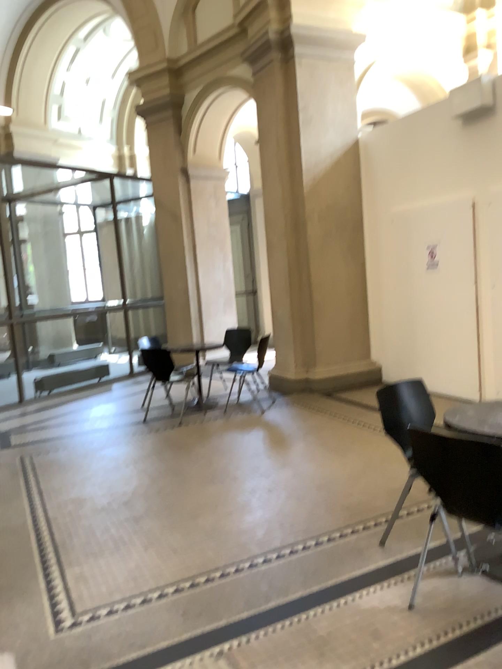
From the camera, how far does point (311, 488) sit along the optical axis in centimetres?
376

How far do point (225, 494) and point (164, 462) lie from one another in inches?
36.1

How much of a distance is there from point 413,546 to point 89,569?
5.55ft

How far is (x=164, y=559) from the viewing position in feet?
9.75

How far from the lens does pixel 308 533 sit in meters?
3.13

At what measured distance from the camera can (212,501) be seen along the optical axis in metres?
3.68

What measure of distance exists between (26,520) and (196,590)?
154 centimetres

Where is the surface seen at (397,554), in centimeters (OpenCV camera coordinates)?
(73, 112, 280)

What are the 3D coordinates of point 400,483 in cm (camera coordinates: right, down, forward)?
(100, 102, 376)

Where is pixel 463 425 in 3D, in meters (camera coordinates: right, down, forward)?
(0.97, 0.43, 2.56)

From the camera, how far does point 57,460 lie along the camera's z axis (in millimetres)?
4797

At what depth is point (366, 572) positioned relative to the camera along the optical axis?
2.66m

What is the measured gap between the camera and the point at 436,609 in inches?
92.5

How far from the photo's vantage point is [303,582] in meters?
2.64

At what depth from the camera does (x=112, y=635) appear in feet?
7.77
